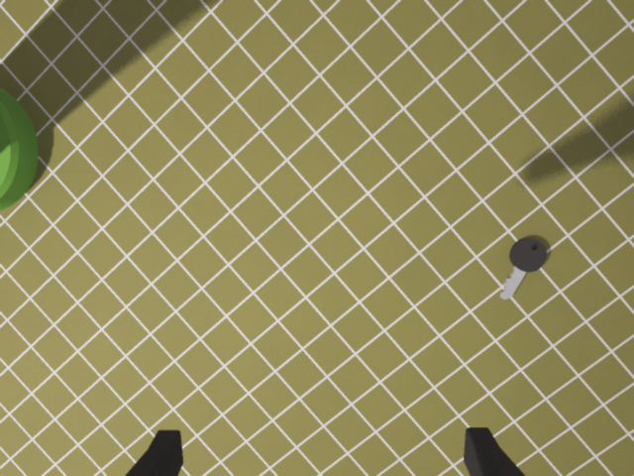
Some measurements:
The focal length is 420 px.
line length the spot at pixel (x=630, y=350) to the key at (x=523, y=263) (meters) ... 0.088
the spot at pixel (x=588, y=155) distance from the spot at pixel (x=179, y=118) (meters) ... 0.256
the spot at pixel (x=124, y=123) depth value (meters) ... 0.280
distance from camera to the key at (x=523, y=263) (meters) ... 0.263
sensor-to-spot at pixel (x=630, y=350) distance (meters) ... 0.267
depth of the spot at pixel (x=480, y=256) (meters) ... 0.269
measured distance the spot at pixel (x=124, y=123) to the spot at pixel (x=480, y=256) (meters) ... 0.247
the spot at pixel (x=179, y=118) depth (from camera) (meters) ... 0.277
